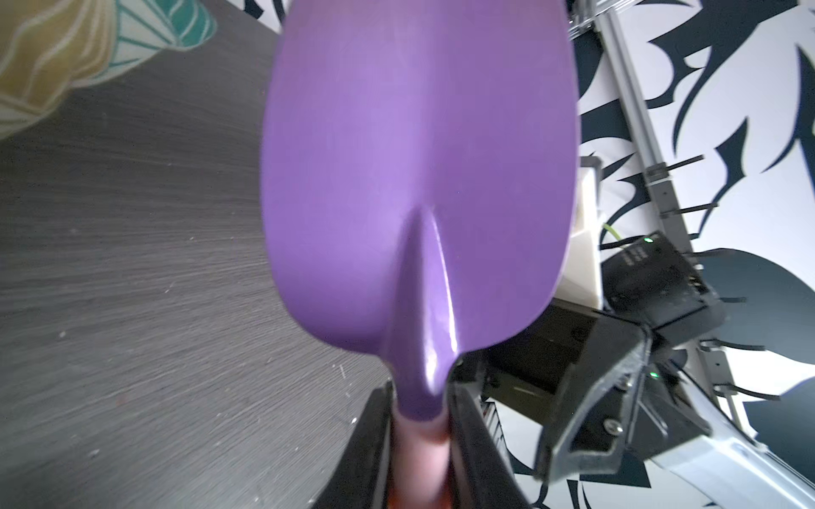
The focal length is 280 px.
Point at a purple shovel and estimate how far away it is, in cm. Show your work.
Pixel: (420, 160)
Edges: (262, 210), (572, 210)
Apparent size = 572 − 262 = 310 px
Real size ≈ 6.2 cm
Depth = focal length × real size ÷ apparent size = 280 × 6.2 ÷ 310 = 5.6 cm
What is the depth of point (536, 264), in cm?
6.1
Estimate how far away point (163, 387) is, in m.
0.209
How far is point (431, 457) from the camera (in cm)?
6.6
